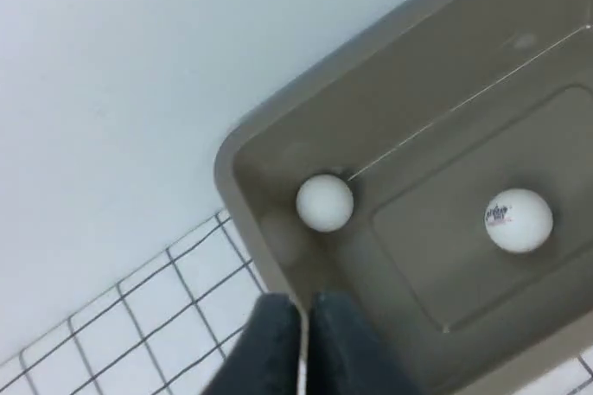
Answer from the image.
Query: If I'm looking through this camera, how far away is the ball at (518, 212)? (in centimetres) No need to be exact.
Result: The range from the camera to the ball at (518, 212) is 47 centimetres.
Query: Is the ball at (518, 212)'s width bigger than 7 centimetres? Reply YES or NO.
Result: NO
